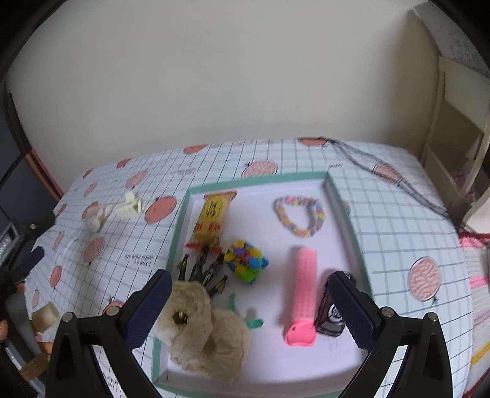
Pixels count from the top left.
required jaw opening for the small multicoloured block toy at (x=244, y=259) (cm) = 4.4
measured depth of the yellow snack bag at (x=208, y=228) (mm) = 242
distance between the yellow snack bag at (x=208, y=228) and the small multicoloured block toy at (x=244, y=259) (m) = 0.074
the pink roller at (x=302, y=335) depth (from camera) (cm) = 14.2
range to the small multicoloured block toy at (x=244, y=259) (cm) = 19.2
